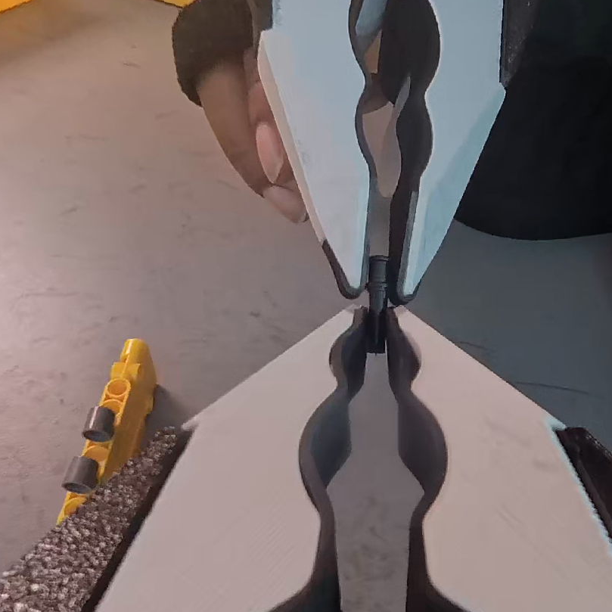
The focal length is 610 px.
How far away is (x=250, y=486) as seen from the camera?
0.085 m

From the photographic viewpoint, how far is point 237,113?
0.192 metres

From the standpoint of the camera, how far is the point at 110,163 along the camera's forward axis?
314mm

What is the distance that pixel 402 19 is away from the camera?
179mm

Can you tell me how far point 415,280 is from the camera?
15.3cm

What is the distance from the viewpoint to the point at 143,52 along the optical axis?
388 mm

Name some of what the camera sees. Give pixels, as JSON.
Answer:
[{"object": "small black pin", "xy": [377, 303]}]
